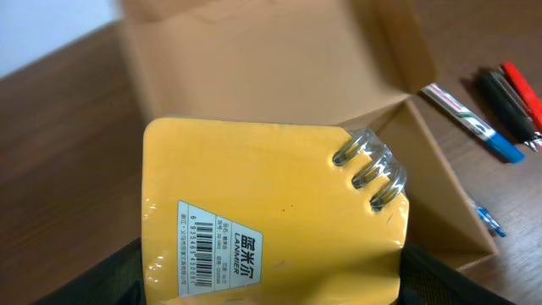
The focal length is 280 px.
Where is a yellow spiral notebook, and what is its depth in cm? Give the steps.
Pixel: (275, 210)
Edges: (142, 210), (407, 212)
Size in pixels = sqrt((407 - 142)^2 + (212 - 210)^2) = 265 px
Real size: about 7.7 cm
Depth = focal length * real size / size in pixels = 280 * 7.7 / 265 = 8.1 cm
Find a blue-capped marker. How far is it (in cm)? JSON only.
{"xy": [501, 146], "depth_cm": 30.1}
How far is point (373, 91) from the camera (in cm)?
23.5
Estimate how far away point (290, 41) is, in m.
0.232
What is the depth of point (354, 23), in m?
0.227
